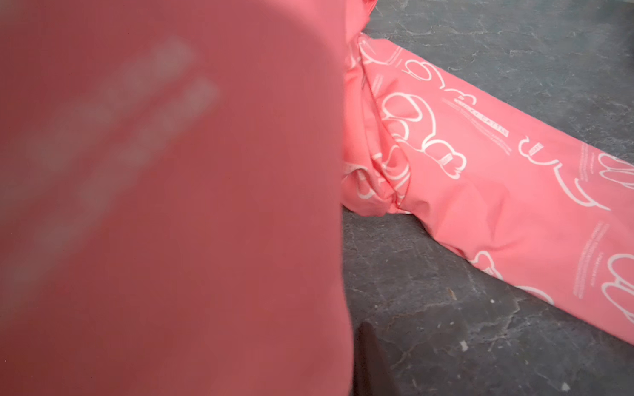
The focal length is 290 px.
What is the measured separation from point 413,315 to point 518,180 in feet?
0.371

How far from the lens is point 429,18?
34.3 cm

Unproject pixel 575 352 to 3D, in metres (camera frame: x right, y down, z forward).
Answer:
(0.141, 0.078, 0.149)

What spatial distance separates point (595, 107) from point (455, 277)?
26.1 cm

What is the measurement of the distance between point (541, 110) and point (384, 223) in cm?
21.4

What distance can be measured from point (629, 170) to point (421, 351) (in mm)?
220

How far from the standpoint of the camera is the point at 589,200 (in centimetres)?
18.4

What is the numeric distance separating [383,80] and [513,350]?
0.578 ft

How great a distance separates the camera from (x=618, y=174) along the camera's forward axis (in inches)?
7.92

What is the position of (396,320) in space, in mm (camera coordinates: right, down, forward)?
(43, 61, 153)

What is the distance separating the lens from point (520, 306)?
6.25 inches

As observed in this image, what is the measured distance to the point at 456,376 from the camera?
0.141 m

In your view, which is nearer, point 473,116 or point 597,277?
point 597,277

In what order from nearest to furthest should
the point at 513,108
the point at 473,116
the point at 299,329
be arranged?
the point at 299,329 → the point at 473,116 → the point at 513,108

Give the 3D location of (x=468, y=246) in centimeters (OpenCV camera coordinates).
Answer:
(9.3, 2.8, 17.0)

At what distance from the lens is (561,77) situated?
0.971 feet

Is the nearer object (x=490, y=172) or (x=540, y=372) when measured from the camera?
(x=540, y=372)

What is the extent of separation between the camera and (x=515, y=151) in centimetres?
19.8

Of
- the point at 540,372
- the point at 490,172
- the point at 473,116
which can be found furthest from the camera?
the point at 473,116

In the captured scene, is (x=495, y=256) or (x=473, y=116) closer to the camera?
(x=495, y=256)

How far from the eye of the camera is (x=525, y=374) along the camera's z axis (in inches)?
5.63

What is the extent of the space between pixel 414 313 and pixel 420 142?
0.325 feet

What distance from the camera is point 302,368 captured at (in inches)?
3.52
